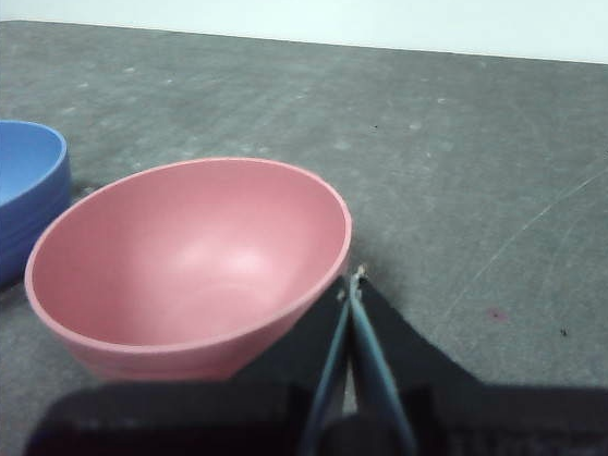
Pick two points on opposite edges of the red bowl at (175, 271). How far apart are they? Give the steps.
True size ~ 14.9 cm
Opposite edges: (72, 352), (305, 171)
Size in the image = sqrt((305 - 72)**2 + (352 - 171)**2) = 295 px
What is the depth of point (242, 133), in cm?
51.4
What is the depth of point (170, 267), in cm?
30.3
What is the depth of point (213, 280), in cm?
31.0
